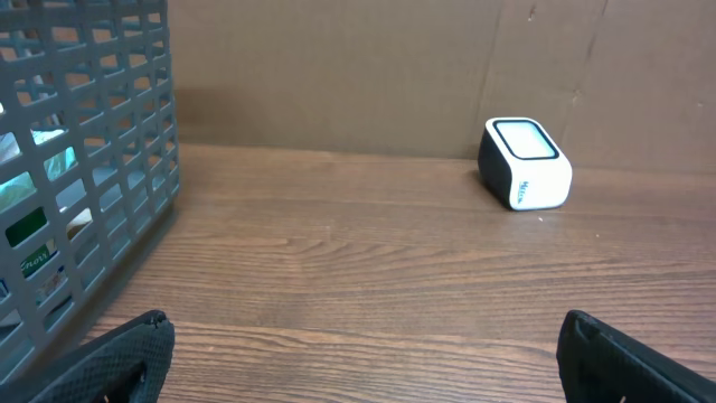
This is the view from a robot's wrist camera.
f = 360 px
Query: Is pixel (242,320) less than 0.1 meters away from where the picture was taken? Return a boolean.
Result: False
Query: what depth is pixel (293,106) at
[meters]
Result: About 0.603 meters.
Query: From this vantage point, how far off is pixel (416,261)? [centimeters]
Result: About 38.4 centimeters.
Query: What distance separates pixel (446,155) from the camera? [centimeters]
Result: About 63.0 centimeters.
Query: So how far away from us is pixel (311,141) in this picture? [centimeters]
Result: About 63.1 centimeters.
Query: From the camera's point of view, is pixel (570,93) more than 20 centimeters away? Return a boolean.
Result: True
